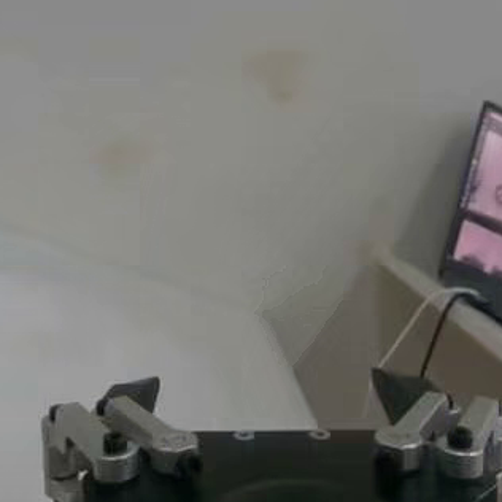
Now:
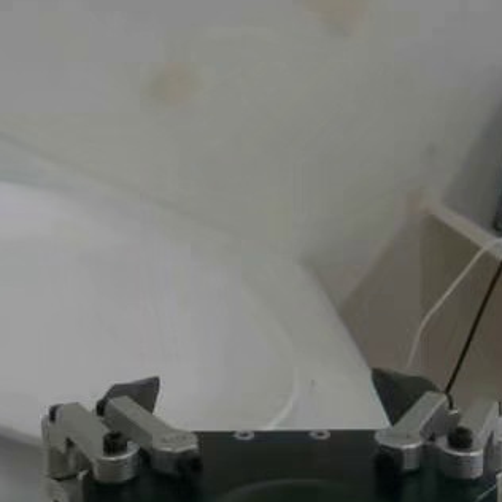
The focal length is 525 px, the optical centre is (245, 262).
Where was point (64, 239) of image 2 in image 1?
[10, 321]
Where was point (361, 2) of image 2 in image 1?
[299, 70]
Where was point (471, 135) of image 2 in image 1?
[415, 187]
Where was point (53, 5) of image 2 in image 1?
[3, 87]
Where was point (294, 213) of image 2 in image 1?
[250, 270]
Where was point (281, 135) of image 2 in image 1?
[232, 197]
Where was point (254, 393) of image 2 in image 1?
hidden
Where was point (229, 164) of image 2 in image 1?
[183, 227]
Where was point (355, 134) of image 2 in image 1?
[303, 192]
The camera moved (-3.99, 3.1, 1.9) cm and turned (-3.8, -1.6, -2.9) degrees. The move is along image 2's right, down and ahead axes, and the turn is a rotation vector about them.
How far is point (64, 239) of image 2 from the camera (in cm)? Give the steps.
In image 1: (10, 321)
Lens distortion: small
Without the rotation = (10, 321) rotated by (3.8, 1.6, 2.9) degrees = (27, 274)
Disparity in x = 27 - 64 = -37 px
Pixels from centre = 27 - 245 = -218 px
Depth = (focal length * move right - pixels from centre * move ahead) / disparity = (525 * (-3.99) - (-218) * 1.9) / (-37) = (-2094.75 - (-414.2)) / (-37) = -1680.55 / (-37) = 45.4 cm
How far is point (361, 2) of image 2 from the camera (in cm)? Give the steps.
In image 1: (299, 70)
Lens distortion: small
Without the rotation = (299, 70) rotated by (3.8, 1.6, 2.9) degrees = (326, 32)
Disparity in x = 326 - 361 = -35 px
Pixels from centre = 326 - 245 = 81 px
Depth = (focal length * move right - pixels from centre * move ahead) / disparity = (525 * (-3.99) - 81 * 1.9) / (-35) = (-2094.75 - 153.9) / (-35) = -2248.65 / (-35) = 64.2 cm
